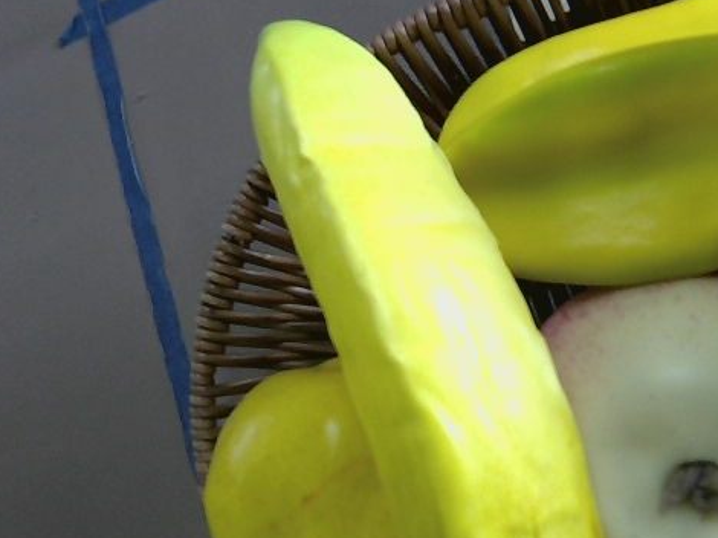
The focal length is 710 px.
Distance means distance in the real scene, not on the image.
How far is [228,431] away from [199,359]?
0.041m

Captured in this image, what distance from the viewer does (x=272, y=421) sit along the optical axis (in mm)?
162

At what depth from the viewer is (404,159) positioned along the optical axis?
0.434 feet

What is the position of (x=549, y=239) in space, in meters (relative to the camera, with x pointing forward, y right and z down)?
(0.153, 0.042, -0.007)

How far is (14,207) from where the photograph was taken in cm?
29.2

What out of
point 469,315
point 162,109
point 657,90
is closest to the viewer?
point 469,315

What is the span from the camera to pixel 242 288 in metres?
0.214

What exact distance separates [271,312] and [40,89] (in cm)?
14.9

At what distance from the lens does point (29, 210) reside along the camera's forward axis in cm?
28.9

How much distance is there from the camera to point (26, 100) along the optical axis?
29.2cm

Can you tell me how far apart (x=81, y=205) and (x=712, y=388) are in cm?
23.5

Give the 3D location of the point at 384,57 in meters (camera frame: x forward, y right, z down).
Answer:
(0.192, 0.007, -0.057)

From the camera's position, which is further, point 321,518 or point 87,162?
point 87,162

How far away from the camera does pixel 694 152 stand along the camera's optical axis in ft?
0.466

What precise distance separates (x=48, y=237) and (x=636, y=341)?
0.759ft

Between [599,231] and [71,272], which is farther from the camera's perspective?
[71,272]

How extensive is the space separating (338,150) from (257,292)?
9.3cm

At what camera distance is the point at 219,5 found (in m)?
0.264

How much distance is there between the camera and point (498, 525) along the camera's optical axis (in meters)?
0.106

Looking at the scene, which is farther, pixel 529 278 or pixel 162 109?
pixel 162 109

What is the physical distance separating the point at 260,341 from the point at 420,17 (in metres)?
0.103

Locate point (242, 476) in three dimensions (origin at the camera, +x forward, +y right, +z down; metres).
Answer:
(0.162, -0.026, 0.047)

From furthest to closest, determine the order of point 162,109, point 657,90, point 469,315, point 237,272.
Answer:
point 162,109, point 237,272, point 657,90, point 469,315
